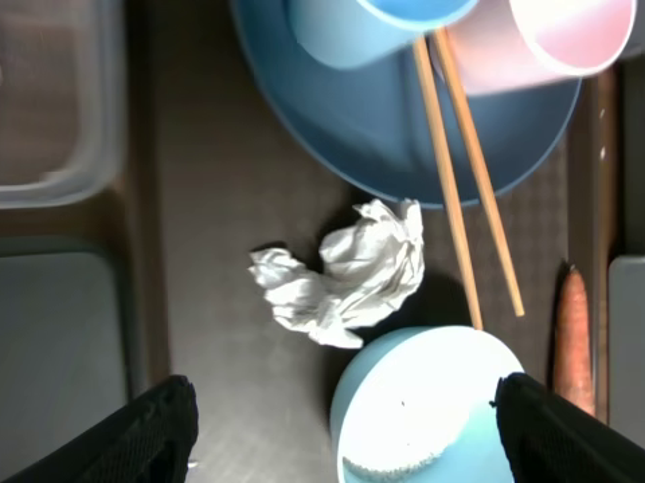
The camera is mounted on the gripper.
What's the distance to the point at (196, 67) from the camera position (cm)? Format: JSON
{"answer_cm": 22.4}
what is distance of the point at (225, 187) to the camera
Give it in cm. Format: JSON
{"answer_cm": 23.1}
the point at (106, 345) or the point at (505, 369) nearer to camera
Format: JSON
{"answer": "point at (106, 345)"}
From this vantage point, how far off is the point at (296, 90) (cm)? Format: JSON
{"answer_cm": 23.5}
Tell me the distance from the viewpoint to the point at (293, 368). Give it in cm. Format: JSON
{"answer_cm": 24.8}
